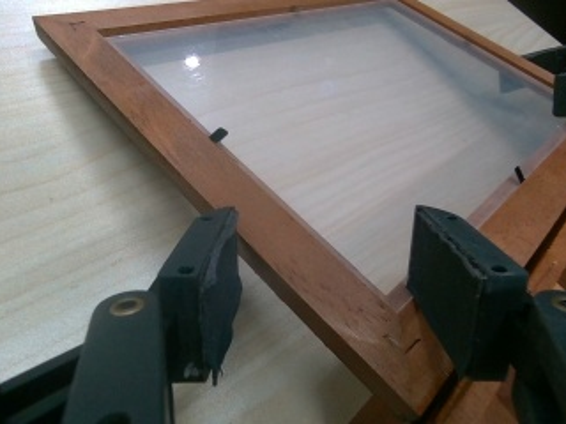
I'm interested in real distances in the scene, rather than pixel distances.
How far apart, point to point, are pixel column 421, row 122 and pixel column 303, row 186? 10.6 cm
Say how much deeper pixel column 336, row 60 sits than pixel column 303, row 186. 7.1 cm
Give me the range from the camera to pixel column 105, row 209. 13.7 cm
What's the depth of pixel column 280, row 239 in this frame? 10.3 cm
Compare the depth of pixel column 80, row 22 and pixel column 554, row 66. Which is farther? Pixel column 554, row 66
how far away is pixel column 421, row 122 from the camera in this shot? 23.3 cm
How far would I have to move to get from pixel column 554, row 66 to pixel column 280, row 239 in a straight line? 27.4 cm
